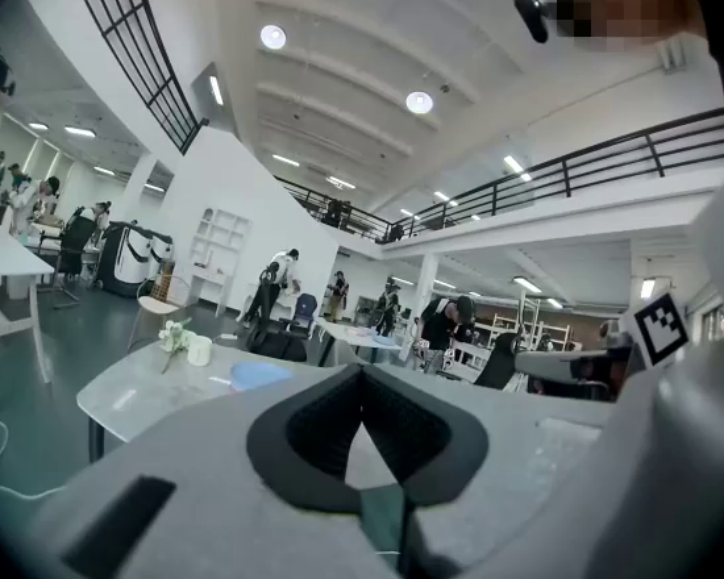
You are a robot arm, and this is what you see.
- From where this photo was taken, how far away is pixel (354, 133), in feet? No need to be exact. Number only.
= 17
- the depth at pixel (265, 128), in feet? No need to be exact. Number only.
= 18
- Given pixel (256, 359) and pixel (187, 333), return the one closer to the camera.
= pixel (187, 333)
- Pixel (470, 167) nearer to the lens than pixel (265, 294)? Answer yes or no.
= No.
